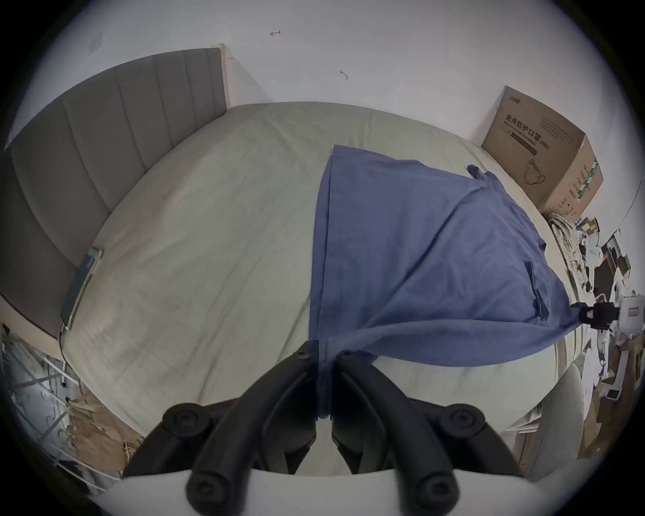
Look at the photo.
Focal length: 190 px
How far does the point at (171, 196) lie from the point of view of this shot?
280 millimetres
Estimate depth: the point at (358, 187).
302 millimetres
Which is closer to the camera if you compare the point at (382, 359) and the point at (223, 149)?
the point at (382, 359)
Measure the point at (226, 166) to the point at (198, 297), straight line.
289 millimetres
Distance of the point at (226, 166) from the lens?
336 millimetres
